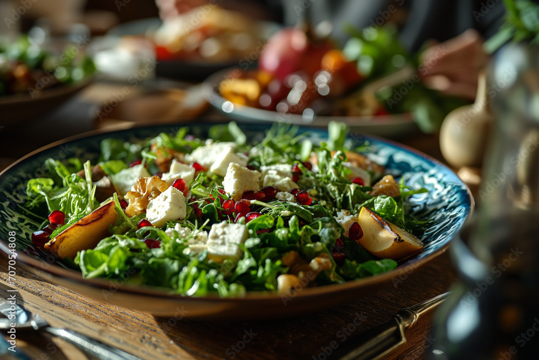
the walnut half at (144, 194) ↔ the salad at (226, 211) distance:
6.0 centimeters.
range to the salad at (226, 211):
43.4 centimeters.
camera range to the walnut half at (144, 194):
45.3 centimeters.
viewer distance to the caramelized pear wedge at (84, 232):
41.3 centimeters.
